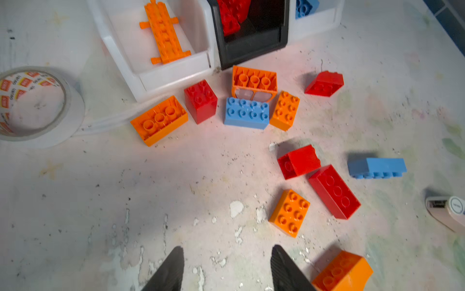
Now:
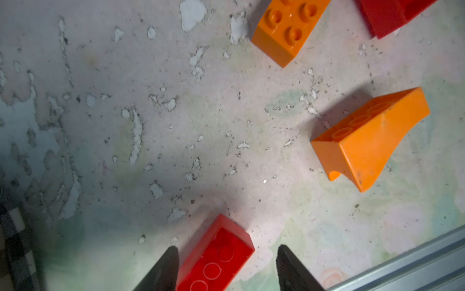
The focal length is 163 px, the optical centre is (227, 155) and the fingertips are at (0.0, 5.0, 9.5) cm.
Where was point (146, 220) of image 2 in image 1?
out of view
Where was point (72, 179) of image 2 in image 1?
out of view
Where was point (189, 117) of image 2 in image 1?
[234, 270]
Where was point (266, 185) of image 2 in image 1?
out of view
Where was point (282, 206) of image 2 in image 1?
out of view
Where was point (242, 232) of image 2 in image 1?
out of view
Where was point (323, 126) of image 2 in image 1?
[316, 270]
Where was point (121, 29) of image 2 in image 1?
[197, 219]
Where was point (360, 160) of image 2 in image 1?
out of view
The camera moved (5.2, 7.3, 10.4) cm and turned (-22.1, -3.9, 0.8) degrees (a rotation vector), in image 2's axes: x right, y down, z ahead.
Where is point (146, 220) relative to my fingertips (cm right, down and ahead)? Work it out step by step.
In image 1: out of view, so can't triangulate
Depth by eye ≈ 13.0 cm
Right of the camera ≈ -6.4 cm
Down from the camera ≈ 4.8 cm
Offset = (right, down, depth) - fingertips = (-6.4, 4.8, 13.0) - (0.0, 5.0, 9.5) = (-6.4, -0.2, 3.5) cm
Is that point where the fingertips would close? no
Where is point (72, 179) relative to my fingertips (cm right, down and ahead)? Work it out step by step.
In image 1: out of view, so can't triangulate
Depth by eye ≈ 12.1 cm
Right of the camera ≈ -11.5 cm
Down from the camera ≈ 1.6 cm
Offset = (right, down, depth) - fingertips = (-11.5, 1.6, 12.1) - (0.0, 5.0, 9.5) = (-11.5, -3.4, 2.6) cm
Is that point where the fingertips would close? no
